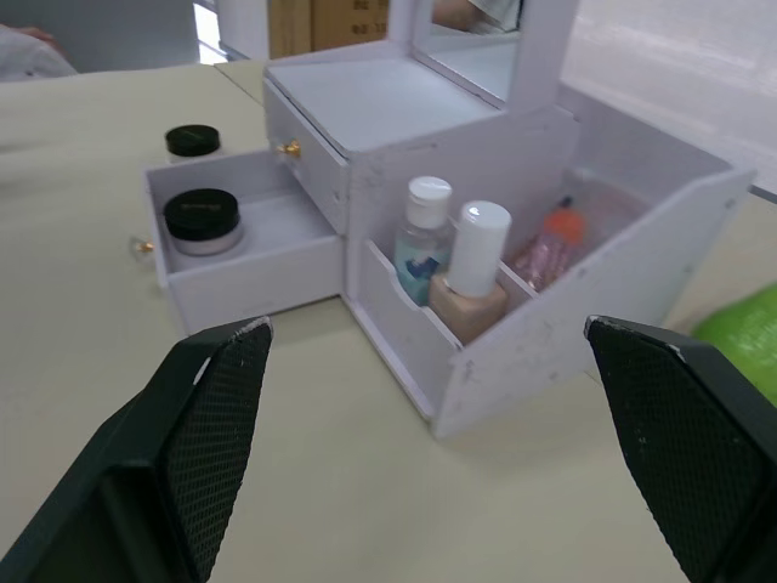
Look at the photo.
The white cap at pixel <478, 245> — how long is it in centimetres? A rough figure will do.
~5 cm
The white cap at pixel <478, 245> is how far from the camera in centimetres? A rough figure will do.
~22 cm
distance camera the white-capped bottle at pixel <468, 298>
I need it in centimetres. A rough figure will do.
~24 cm
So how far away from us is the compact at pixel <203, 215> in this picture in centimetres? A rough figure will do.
~33 cm
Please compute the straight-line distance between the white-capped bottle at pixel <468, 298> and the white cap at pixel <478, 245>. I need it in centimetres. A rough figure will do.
~3 cm
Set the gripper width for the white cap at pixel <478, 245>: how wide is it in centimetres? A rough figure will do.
~2 cm
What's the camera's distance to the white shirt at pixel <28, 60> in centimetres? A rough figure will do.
~95 cm
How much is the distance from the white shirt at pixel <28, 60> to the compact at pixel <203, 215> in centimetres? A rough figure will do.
~95 cm
